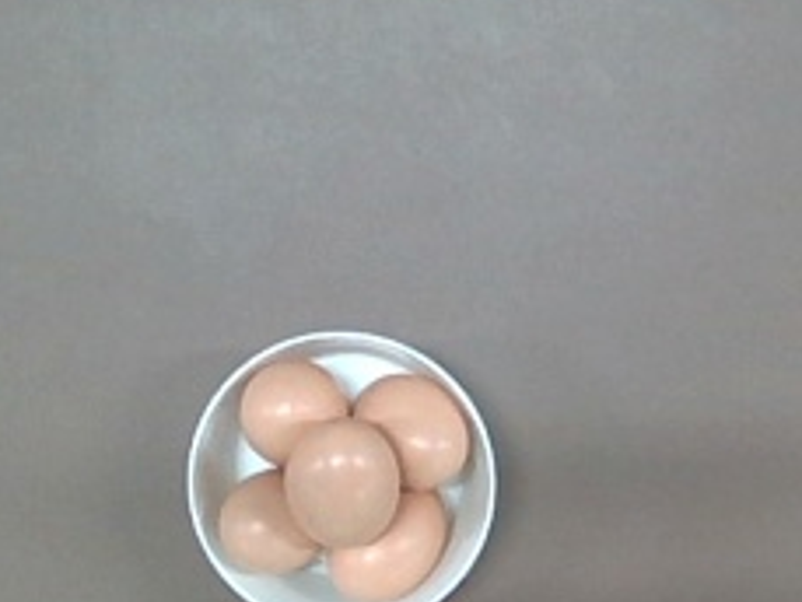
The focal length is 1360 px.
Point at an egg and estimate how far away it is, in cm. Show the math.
Location: (344, 481)
Edge pixels: (335, 421), (349, 542)
Apparent size = √((349 − 335)² + (542 − 421)²) = 122 px
Physical size ≈ 4.6 cm
Depth = focal length × physical size / apparent size = 1360 × 4.6 / 122 = 51.3 cm
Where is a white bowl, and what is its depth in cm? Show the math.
Location: (358, 358)
Edge pixels: (187, 483), (495, 483)
Apparent size = 495 − 187 = 308 px
Physical size ≈ 12.0 cm
Depth = focal length × physical size / apparent size = 1360 × 12.0 / 308 = 53.0 cm
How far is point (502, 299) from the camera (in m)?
0.561
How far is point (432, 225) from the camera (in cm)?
55.6
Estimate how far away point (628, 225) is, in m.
0.557
